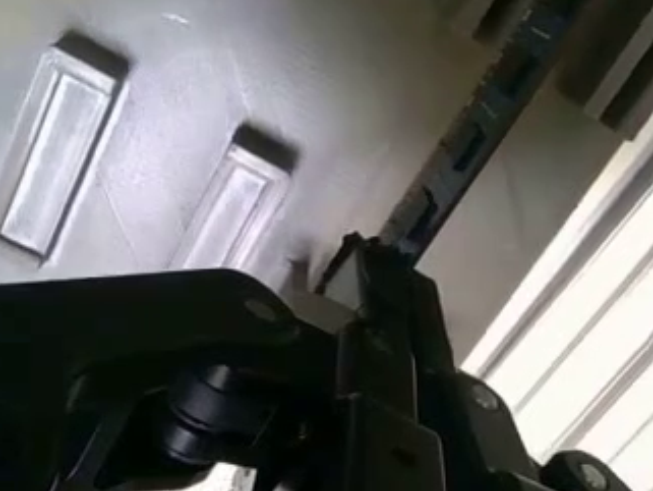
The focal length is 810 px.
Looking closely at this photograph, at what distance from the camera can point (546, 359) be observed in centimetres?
24.3

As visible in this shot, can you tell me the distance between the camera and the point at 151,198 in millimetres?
215

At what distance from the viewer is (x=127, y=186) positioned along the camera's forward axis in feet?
0.703

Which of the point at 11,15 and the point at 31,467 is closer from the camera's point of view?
the point at 31,467

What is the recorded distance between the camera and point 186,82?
0.673ft

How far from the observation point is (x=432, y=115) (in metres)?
0.207

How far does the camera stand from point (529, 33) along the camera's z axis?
16.1cm

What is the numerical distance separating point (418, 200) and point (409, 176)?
0.048 meters

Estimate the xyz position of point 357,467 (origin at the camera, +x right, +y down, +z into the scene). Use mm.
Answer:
(3, 24, 84)

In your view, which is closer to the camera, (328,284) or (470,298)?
(328,284)

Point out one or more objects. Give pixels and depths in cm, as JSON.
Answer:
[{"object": "ram", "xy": [470, 151], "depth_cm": 15.7}]

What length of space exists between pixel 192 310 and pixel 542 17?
0.317 ft

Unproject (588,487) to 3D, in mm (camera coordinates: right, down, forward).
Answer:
(35, 32, 104)

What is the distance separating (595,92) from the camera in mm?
188

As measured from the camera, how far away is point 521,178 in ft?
0.704

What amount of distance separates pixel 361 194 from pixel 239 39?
49 mm

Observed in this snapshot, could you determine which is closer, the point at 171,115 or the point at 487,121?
the point at 487,121

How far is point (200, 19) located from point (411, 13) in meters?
0.051
